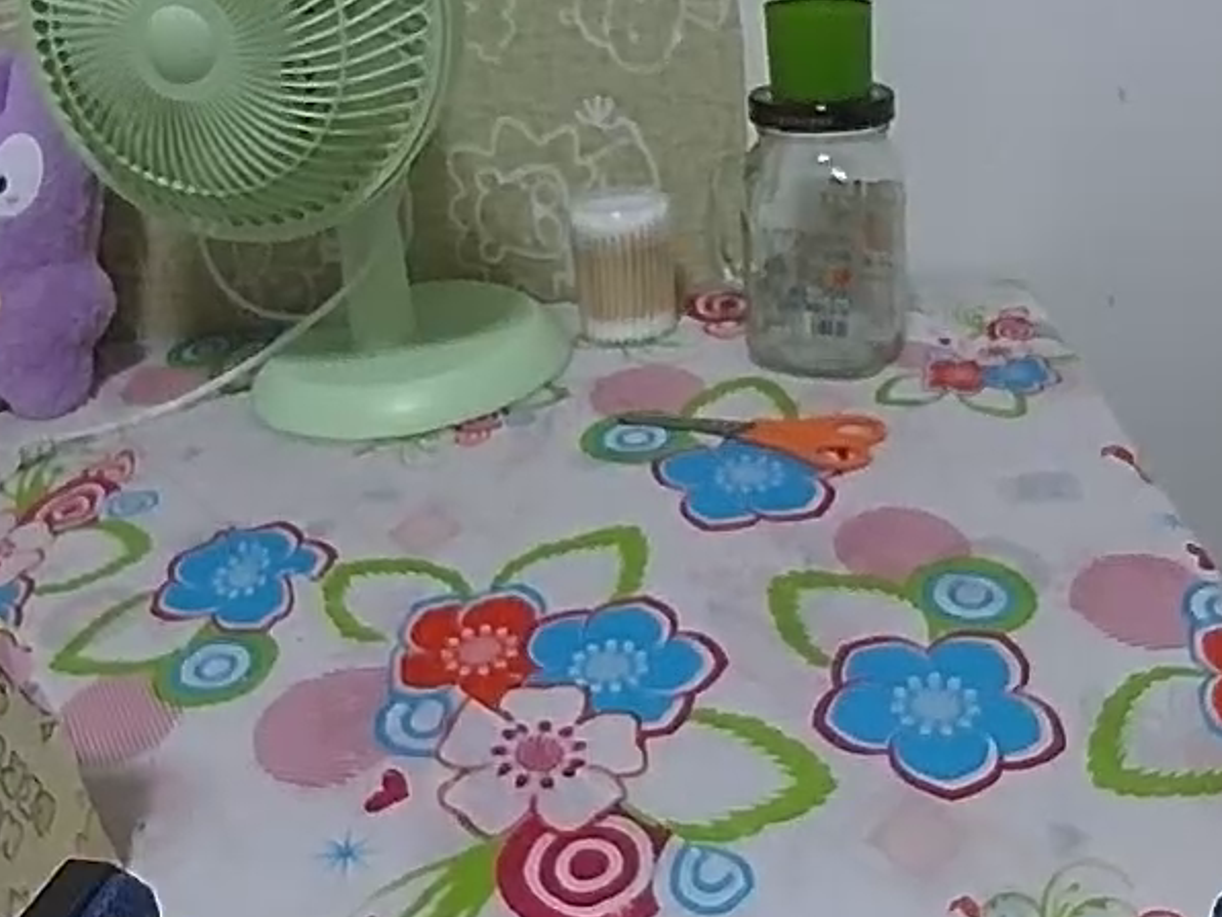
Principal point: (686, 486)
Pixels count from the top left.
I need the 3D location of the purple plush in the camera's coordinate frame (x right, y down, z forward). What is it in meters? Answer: (-0.378, -0.139, 0.638)
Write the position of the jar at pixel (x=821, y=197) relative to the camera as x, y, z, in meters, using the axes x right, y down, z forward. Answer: (0.068, -0.154, 0.594)
